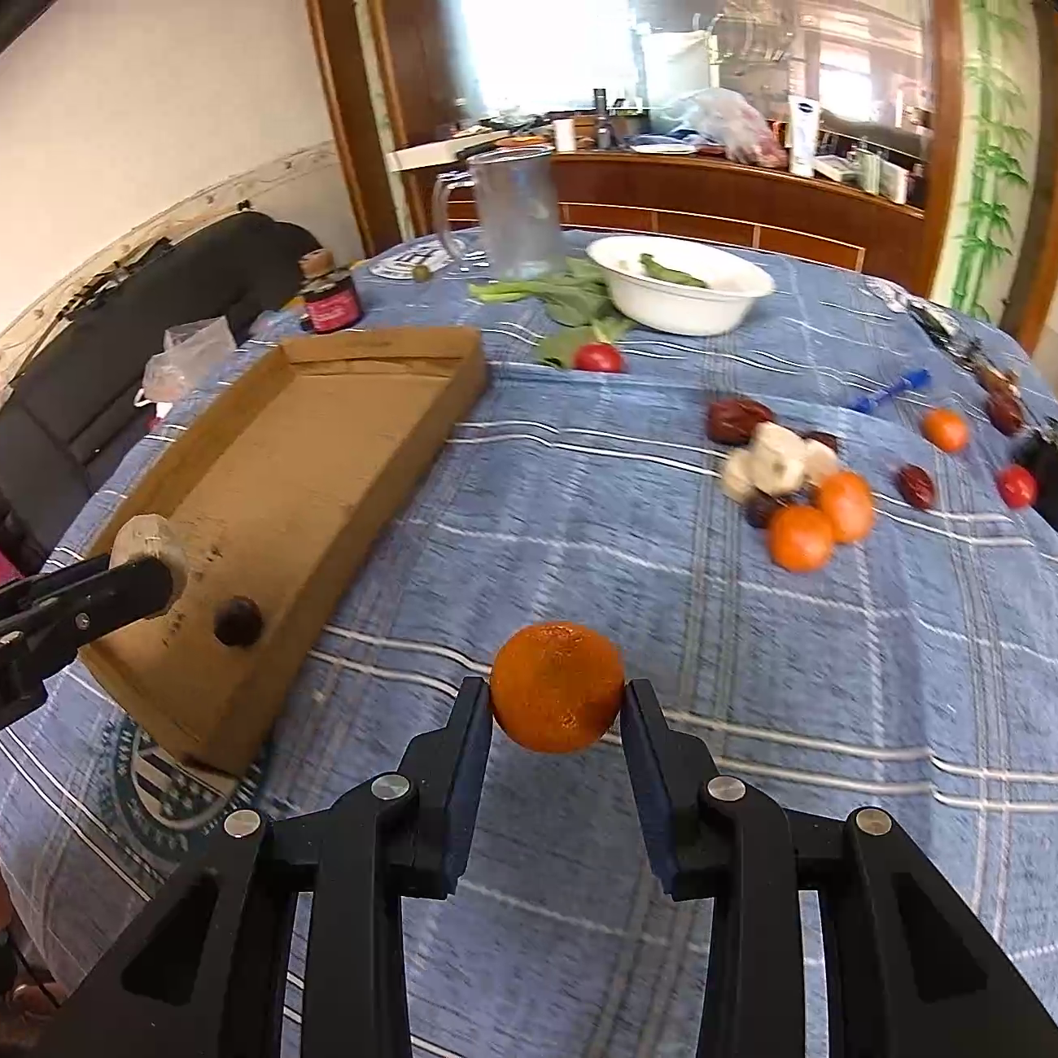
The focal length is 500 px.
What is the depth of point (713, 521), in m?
0.244
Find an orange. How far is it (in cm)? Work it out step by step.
Position in the image: (557, 686)
Endpoints: (490, 687), (623, 687)
Apparent size = 623 − 490 = 133 px
True size ≈ 3.1 cm
Depth = focal length × true size ÷ apparent size = 500 × 3.1 ÷ 133 = 11.7 cm
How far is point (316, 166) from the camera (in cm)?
111.9
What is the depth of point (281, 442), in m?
0.322
